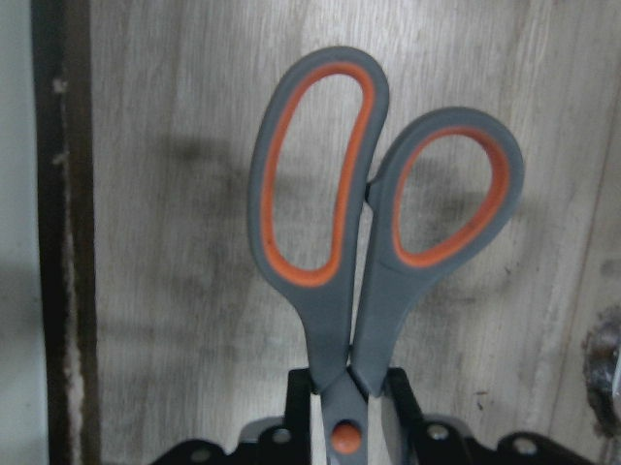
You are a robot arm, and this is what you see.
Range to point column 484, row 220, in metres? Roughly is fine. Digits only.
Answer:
0.13
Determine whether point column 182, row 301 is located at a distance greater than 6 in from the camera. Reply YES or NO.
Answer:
YES
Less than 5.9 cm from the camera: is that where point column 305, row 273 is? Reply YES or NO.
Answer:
NO
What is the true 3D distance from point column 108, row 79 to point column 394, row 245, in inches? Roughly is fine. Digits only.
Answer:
6
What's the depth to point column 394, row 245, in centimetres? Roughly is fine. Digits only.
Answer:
13
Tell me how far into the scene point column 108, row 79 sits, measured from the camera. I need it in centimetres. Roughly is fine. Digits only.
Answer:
19
